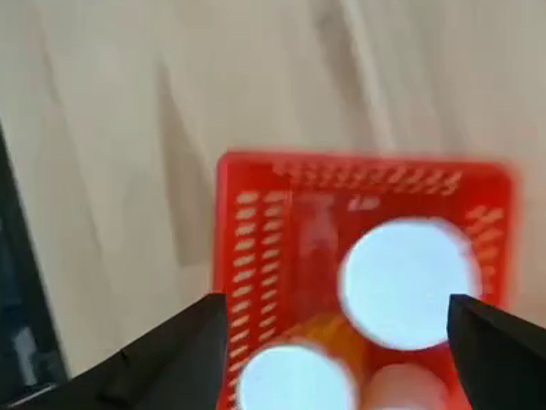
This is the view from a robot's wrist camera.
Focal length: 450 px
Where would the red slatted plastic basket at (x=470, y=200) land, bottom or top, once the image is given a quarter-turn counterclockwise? top
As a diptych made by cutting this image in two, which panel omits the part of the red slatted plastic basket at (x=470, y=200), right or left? left
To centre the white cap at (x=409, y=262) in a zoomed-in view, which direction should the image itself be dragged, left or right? left
